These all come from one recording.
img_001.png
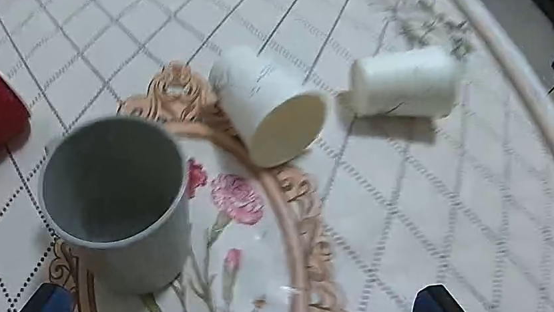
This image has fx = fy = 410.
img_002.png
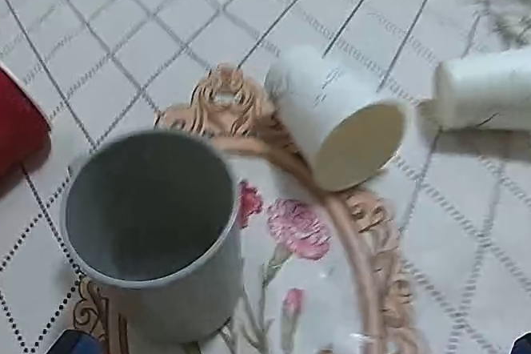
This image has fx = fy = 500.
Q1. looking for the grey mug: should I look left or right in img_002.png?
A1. Left

